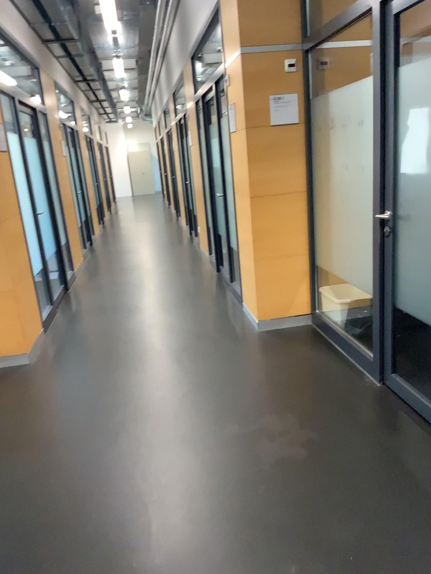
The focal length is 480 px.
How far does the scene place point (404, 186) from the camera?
8.09ft

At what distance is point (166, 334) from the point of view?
4047mm

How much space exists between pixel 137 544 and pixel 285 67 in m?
3.14

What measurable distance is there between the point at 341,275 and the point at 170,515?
2.41 m

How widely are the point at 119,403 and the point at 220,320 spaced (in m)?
1.54

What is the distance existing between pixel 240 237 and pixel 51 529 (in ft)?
8.02

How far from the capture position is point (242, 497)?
6.67 feet

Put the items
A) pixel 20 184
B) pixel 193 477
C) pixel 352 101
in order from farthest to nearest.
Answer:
pixel 20 184, pixel 352 101, pixel 193 477

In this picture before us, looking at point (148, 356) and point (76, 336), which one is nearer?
point (148, 356)

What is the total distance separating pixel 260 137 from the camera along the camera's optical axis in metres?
3.54

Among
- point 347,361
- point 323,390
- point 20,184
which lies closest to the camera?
point 323,390

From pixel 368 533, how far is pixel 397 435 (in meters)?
0.70

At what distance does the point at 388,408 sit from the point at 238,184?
1926 millimetres

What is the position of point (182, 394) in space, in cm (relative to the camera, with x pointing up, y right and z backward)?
(-68, -21, -298)

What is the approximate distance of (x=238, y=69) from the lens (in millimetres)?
3416

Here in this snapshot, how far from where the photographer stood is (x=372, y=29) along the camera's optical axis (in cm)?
244

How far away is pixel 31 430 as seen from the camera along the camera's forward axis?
2.71 metres

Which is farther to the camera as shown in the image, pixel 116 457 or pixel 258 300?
pixel 258 300

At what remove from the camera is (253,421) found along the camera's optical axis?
2.61m

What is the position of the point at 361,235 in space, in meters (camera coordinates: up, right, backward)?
(0.38, 1.11, -3.68)

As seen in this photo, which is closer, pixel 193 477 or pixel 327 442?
pixel 193 477

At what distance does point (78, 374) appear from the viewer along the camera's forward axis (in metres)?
3.39

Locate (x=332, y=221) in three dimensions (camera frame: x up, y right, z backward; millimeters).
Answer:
(493, 901, -3736)
